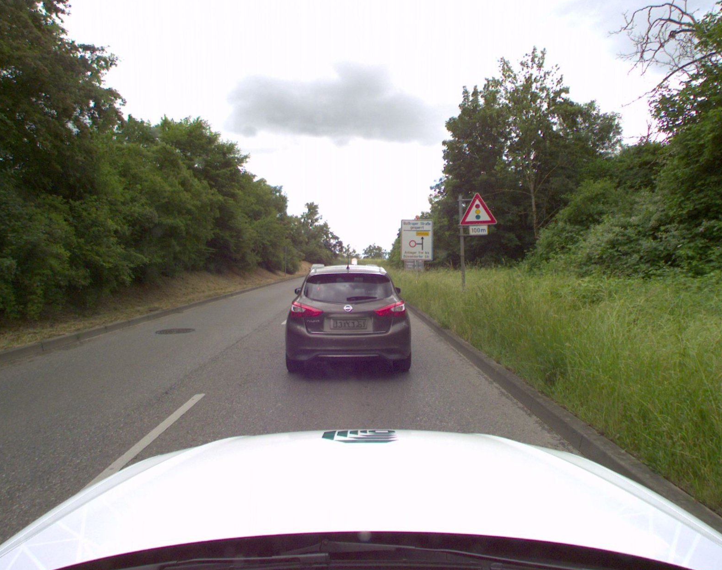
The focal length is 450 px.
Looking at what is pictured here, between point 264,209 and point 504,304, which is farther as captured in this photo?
point 264,209

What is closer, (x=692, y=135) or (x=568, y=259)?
(x=692, y=135)

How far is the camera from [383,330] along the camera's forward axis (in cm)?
597

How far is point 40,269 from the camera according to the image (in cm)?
955

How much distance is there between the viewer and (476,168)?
34157 millimetres

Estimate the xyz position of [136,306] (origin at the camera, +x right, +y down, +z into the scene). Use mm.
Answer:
(-7172, 651, 14155)

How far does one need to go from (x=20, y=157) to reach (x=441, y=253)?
33.7 meters

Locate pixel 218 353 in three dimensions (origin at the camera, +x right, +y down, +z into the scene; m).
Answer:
(-2.44, 1.14, 7.62)

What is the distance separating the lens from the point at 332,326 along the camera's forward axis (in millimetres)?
5932

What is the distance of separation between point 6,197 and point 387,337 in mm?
9100

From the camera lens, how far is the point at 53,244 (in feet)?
31.1

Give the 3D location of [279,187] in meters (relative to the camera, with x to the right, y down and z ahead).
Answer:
(-7.20, -8.50, 38.66)

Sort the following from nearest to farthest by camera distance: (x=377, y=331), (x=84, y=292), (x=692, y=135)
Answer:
(x=377, y=331), (x=84, y=292), (x=692, y=135)

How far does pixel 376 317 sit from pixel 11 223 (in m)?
8.59

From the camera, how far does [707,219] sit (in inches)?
499

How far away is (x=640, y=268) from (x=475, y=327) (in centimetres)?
834

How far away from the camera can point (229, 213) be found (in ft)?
84.3

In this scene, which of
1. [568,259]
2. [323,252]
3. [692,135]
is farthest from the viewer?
[323,252]

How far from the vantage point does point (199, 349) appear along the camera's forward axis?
7.97m

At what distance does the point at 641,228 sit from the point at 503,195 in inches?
625

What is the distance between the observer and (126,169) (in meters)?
14.8

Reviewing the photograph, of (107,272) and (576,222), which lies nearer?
(107,272)

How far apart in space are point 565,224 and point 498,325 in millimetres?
17459
